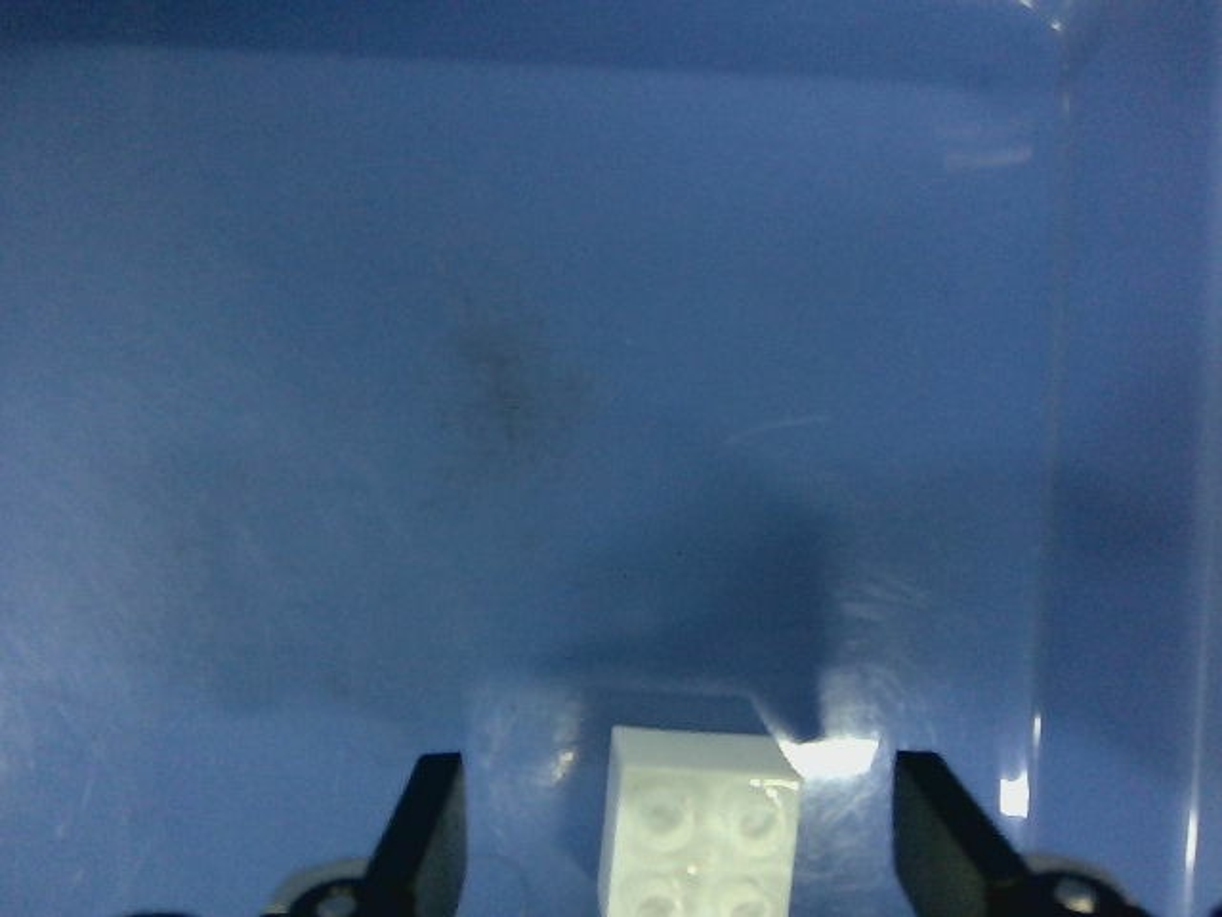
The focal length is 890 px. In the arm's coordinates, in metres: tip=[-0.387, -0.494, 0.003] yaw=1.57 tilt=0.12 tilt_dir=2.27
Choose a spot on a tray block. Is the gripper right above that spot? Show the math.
Tray block: pixel (699, 830)
Where the gripper would land: (684, 779)
Error right in the picture ≈ 0.001 m
Error up in the picture ≈ -0.006 m
Picture right, in the arm's axes = (cos(yaw), sin(yaw)) = (cos(1.57), sin(1.57)) = (0.001, 1.000)
Picture up, in the arm's axes = (-sin(yaw), cos(yaw)) = (-1.000, 0.001)
Move = error right * picture right + error up * picture up = 0.001 * (0.001, 1.000) + (-0.006) * (-1.000, 0.001) = (0.006, 0.001) m
Target = tip + move = (-0.387, -0.494) + (0.006, 0.001) = (-0.381, -0.493) m
Length of the move = sqrt(0.006^2 + 0.001^2) = 0.006 m
Lined up (within 0.02 m)? 0.006 < 0.02, so yes
